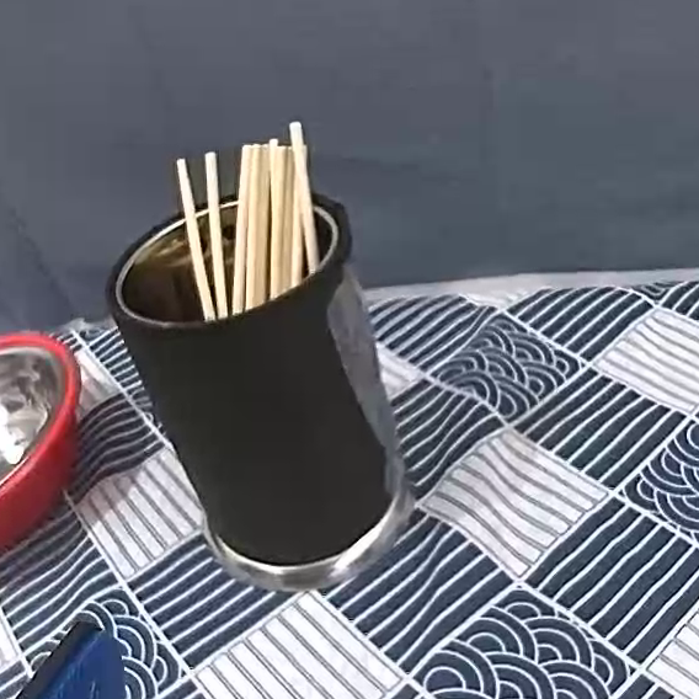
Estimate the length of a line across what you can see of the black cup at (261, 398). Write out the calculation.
True size ≈ 9.9 cm
Endpoints: (159, 422), (378, 372)
Size in pixels = √((378 − 159)² + (422 − 372)²) = 225 px
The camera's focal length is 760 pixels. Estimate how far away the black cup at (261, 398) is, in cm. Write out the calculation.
Depth = focal length × true size / size in pixels = 760 × 9.9 / 225 = 33.4 cm
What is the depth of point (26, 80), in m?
0.426
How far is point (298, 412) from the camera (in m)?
0.311
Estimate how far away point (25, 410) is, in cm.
46.3
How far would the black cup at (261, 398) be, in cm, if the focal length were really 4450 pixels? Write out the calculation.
Depth = focal length × true size / size in pixels = 4450 × 9.9 / 225 = 195.8 cm
